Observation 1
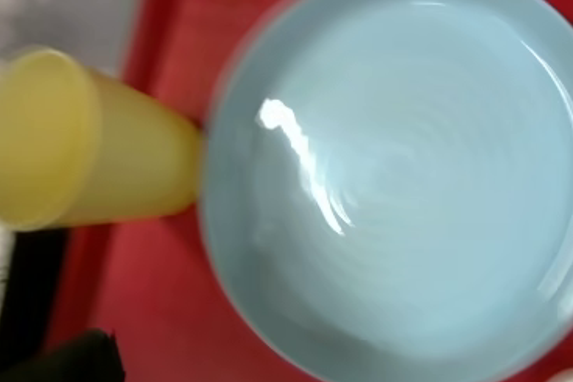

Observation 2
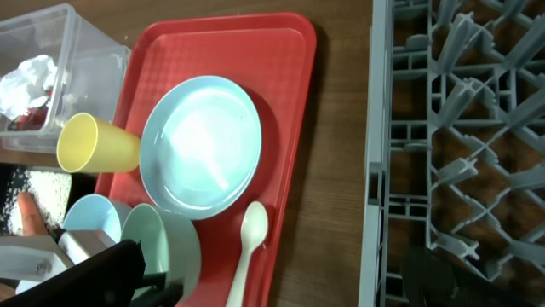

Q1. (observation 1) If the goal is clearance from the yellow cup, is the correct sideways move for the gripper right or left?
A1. Right.

